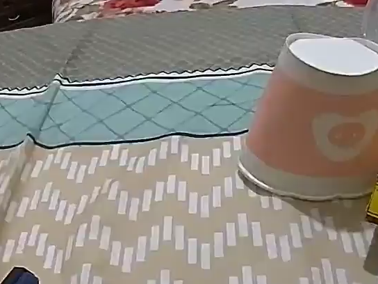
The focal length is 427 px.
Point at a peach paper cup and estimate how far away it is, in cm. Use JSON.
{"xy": [316, 120], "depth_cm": 20.4}
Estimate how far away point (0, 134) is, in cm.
30.5
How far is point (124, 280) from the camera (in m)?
0.207
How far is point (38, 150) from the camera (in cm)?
28.7
